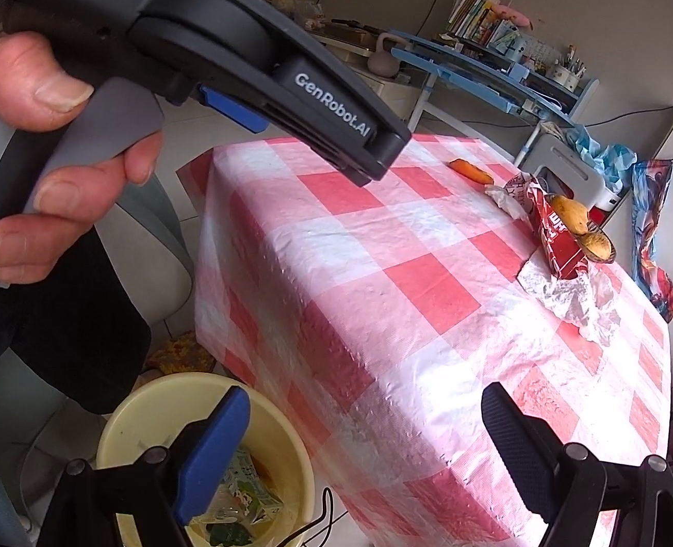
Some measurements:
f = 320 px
**The red wrapper located at (557, 242) is how far from the camera? Reply in plain English.**
Estimated at 29.2 cm.

**Which object lies further away from the lens, the yellow basin located at (124, 422) or the orange scrap located at (470, 171)? Reply in plain English.**
That's the orange scrap.

**From where this photo was taken, how far away is the green carton located at (247, 495)? Reply in plain English.**
About 33.3 cm from the camera.

**Say how far the red wrapper located at (557, 242) is from the green carton located at (247, 495). Reply in plain English.**
approx 49.7 cm

**What's the extra depth of the spot at (154, 357) beyond the spot at (559, 224)? Reply in plain English.**
The gap is 14.8 cm.

**Which is further off, the spot at (527, 191) or the spot at (340, 345)? Reply in plain English.**
The spot at (527, 191) is more distant.

**Q: distance between the yellow basin located at (124, 422) and the spot at (527, 191)? Reply in plain English.**
About 47.8 cm apart.

**What's the distance to the spot at (354, 502) from the camera position? Reply in plain English.**
It's 25.9 cm away.

